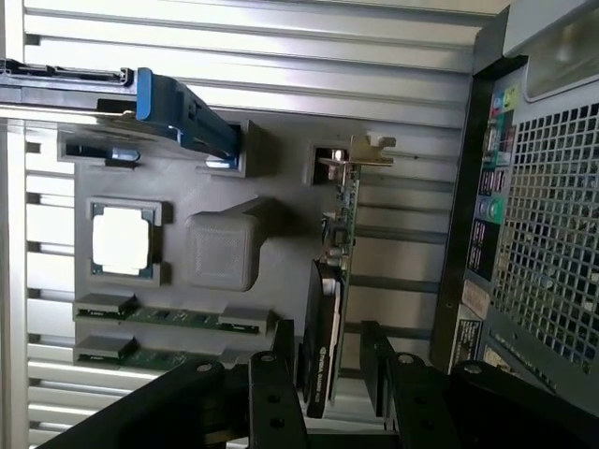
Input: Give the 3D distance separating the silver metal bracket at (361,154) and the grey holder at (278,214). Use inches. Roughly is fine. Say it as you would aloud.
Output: five inches
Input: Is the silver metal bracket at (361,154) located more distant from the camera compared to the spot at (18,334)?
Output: no
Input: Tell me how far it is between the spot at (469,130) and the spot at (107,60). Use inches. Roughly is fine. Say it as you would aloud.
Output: eleven inches
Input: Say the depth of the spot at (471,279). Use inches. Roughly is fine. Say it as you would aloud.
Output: ten inches
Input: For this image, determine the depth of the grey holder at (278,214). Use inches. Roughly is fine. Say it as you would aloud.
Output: eleven inches
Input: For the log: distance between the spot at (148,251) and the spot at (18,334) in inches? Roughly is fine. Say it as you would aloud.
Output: six inches
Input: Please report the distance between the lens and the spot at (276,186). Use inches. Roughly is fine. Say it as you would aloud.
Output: eleven inches
